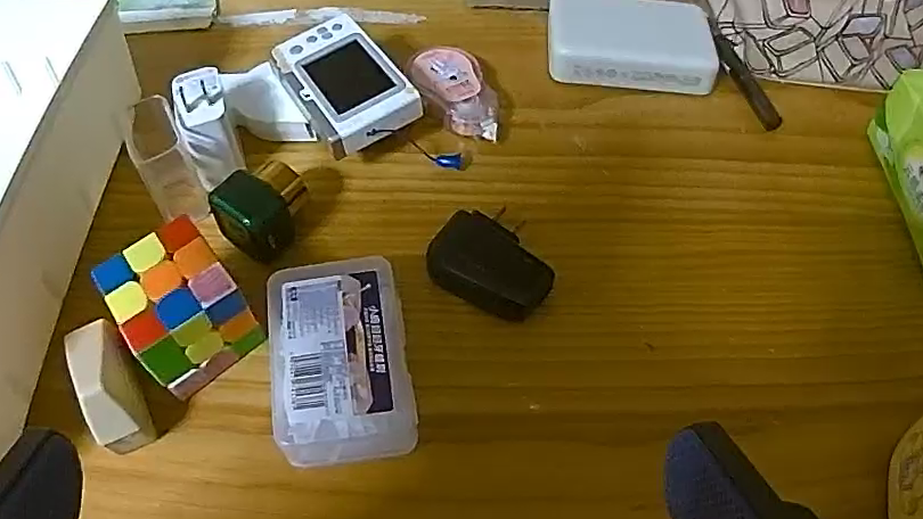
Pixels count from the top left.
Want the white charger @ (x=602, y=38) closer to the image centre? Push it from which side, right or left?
Right
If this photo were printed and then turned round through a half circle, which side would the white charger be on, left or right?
Left
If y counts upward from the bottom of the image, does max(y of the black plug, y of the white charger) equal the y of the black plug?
No
